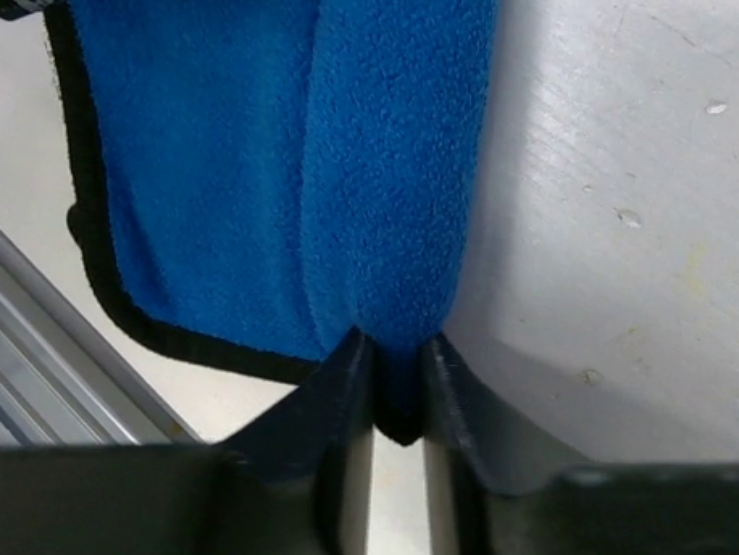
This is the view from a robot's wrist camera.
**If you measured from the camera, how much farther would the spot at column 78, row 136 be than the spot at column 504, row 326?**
With the spot at column 504, row 326 set to zero depth, the spot at column 78, row 136 sits at 2.9cm.

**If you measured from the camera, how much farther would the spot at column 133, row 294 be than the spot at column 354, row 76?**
With the spot at column 354, row 76 set to zero depth, the spot at column 133, row 294 sits at 5.7cm.

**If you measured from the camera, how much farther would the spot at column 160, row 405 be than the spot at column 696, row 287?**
With the spot at column 696, row 287 set to zero depth, the spot at column 160, row 405 sits at 11.7cm.

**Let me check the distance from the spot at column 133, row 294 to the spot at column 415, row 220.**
The direct distance between the spot at column 133, row 294 and the spot at column 415, row 220 works out to 9.3cm.

